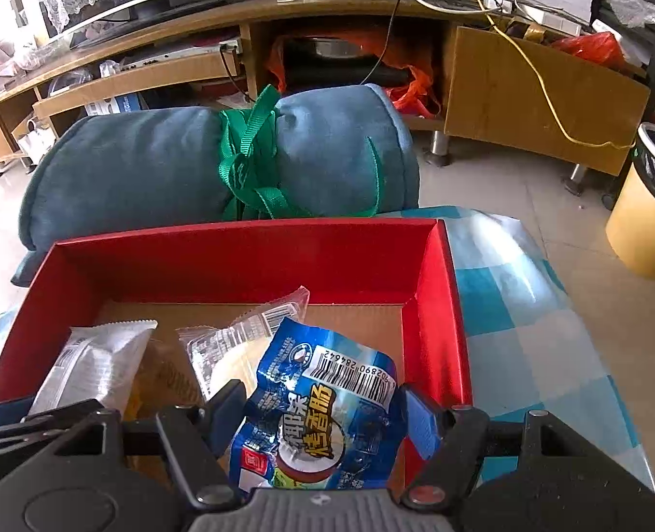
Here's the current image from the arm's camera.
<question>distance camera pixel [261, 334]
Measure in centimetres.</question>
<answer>18.1</answer>
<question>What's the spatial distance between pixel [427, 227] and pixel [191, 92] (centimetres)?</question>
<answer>94.1</answer>
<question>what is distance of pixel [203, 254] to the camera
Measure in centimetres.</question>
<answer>22.3</answer>
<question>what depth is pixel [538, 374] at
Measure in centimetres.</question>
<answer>19.9</answer>
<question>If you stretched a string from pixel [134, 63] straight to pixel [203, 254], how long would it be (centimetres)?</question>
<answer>73.2</answer>
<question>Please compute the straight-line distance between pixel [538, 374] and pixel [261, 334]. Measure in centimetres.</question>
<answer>17.7</answer>
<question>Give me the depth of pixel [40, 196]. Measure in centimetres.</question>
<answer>23.0</answer>
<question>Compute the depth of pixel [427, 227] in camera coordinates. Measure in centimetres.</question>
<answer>19.8</answer>
